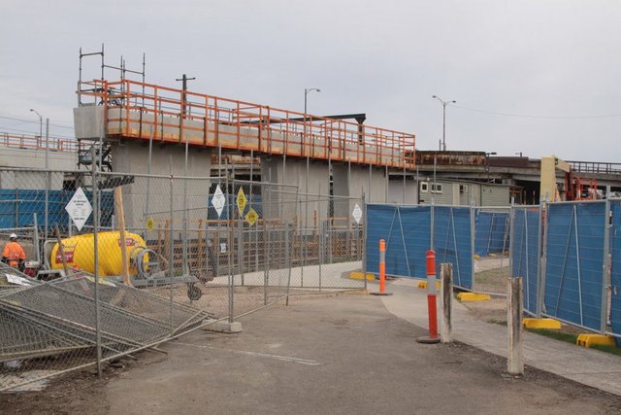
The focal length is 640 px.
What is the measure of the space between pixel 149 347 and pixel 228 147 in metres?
17.4

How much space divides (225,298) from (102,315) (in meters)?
5.40

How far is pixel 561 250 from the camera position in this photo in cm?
1116

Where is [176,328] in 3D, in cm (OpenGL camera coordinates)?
(-202, -181, -970)

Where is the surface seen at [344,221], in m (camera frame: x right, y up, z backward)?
(1.81, -0.71, -33.81)

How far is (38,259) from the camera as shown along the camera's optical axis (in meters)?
15.3

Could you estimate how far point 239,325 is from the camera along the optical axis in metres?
10.6

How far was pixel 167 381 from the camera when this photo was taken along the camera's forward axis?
7488 mm

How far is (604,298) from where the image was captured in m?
9.65

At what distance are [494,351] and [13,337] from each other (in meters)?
6.39

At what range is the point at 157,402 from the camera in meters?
6.67

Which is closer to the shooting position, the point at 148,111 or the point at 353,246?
the point at 148,111

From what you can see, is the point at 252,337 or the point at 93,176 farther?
the point at 252,337

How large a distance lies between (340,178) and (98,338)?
90.5 ft

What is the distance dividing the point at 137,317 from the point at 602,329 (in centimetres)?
694

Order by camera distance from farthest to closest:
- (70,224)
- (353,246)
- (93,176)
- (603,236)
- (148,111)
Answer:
(353,246) > (148,111) > (70,224) > (603,236) > (93,176)

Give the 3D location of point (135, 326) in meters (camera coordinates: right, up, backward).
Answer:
(-2.50, -1.69, -9.20)

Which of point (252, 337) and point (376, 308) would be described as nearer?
point (252, 337)

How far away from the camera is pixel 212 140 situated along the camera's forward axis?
24.7 meters

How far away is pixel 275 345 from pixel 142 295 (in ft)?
7.63

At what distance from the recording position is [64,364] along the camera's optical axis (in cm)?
785

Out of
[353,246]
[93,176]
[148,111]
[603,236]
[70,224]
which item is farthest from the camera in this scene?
[353,246]

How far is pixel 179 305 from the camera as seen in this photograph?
10.6 meters
